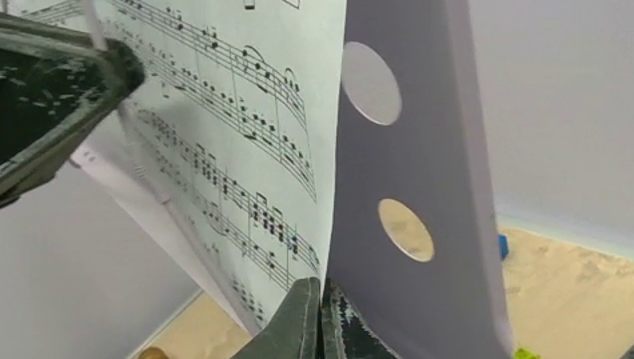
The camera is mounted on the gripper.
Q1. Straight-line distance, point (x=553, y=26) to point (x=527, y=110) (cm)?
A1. Approximately 12 cm

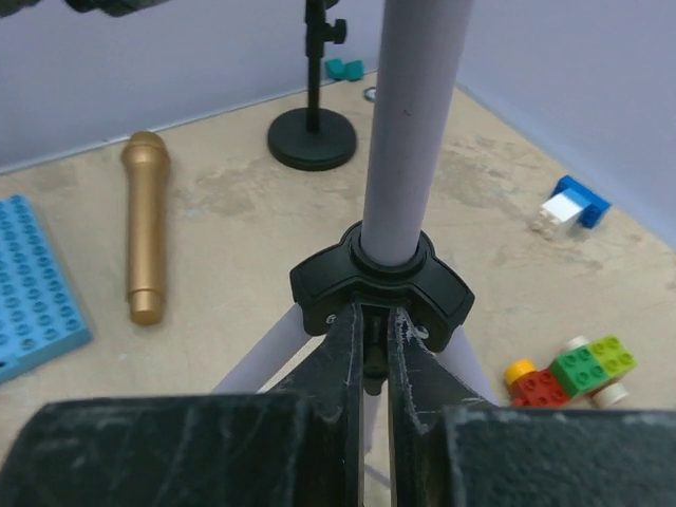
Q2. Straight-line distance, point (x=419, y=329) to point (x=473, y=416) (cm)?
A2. Approximately 12 cm

